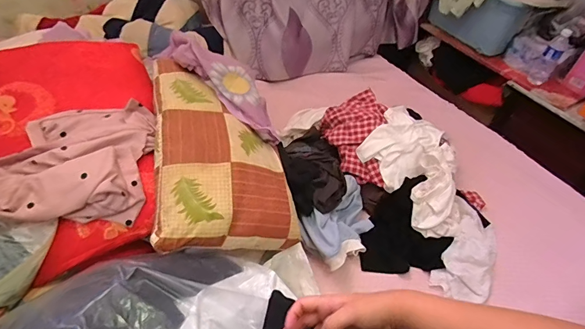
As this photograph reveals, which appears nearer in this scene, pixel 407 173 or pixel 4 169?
pixel 4 169

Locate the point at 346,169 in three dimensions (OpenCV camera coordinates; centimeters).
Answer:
(15.7, 1.4, 108.5)

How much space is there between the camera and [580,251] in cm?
113.8

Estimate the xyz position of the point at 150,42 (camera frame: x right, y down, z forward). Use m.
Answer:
(-0.494, -0.427, 1.310)

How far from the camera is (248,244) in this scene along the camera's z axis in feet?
2.705

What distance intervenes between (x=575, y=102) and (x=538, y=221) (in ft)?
1.590

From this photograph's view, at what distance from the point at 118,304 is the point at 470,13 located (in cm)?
164.0

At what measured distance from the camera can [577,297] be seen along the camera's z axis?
1113 mm

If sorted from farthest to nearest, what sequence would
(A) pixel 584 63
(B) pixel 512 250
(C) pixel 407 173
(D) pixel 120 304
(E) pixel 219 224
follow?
(A) pixel 584 63 > (B) pixel 512 250 > (C) pixel 407 173 > (E) pixel 219 224 > (D) pixel 120 304

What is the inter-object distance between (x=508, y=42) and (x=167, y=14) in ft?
4.534

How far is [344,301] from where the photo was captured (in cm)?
44.1

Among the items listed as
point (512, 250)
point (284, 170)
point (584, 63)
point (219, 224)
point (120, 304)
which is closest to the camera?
point (120, 304)

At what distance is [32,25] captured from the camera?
126.7 cm

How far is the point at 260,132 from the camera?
0.965 metres

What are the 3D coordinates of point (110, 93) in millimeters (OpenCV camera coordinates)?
(-494, -194, 1022)

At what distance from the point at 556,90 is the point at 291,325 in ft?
4.755

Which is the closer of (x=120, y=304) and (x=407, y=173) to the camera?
(x=120, y=304)

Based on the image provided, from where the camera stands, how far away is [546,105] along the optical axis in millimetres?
1392

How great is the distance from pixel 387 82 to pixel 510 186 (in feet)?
2.008

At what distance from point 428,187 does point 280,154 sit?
0.405 meters

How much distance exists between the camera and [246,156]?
0.865 metres

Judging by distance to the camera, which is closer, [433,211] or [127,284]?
[127,284]

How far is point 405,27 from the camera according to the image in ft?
5.538
